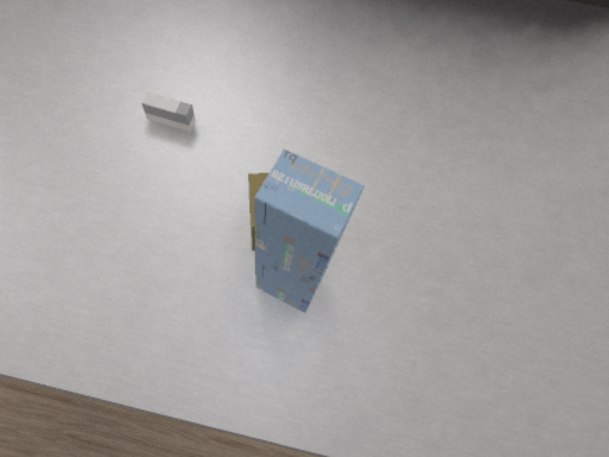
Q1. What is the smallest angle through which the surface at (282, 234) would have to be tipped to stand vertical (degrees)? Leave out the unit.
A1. 0

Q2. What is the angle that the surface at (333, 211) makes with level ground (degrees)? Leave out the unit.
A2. 0

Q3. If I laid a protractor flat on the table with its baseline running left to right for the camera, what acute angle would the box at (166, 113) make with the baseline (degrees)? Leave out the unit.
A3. 16

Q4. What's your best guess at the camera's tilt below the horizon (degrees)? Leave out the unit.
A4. 67

